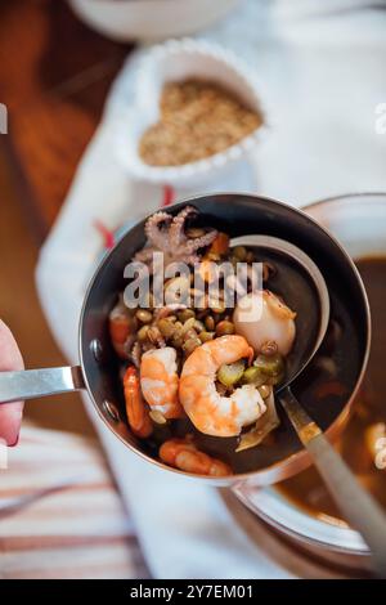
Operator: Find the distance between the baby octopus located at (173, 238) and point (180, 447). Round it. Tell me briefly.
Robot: roughly 0.10 m
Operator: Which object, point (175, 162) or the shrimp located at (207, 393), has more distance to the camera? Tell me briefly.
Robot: Point (175, 162) is deeper.
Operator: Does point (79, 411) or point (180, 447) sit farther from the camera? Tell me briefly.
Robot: Point (79, 411), I'd say.
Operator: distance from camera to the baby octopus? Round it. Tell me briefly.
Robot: I'd say 0.52 m.
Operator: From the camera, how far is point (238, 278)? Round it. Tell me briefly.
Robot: That's 0.52 m.
